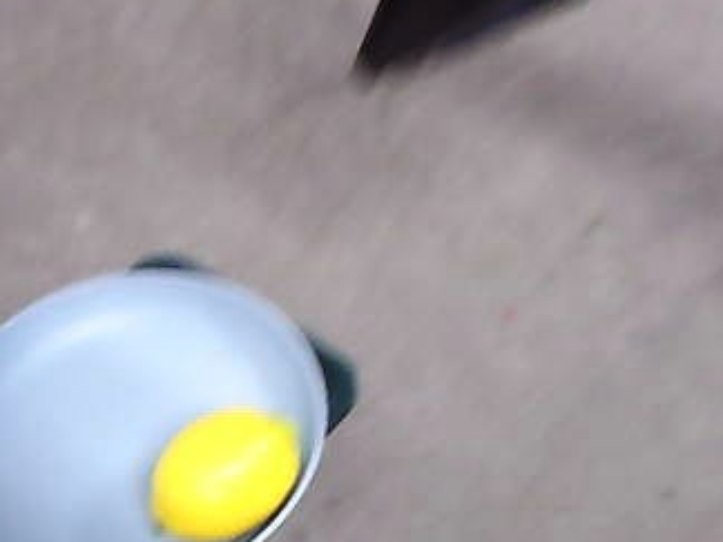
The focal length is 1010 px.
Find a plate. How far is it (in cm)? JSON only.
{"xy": [56, 431], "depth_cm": 55.8}
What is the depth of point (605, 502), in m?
0.515
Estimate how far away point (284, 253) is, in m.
0.634
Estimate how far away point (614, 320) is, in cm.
58.5
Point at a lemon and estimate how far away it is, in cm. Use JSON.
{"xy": [226, 473], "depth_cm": 47.5}
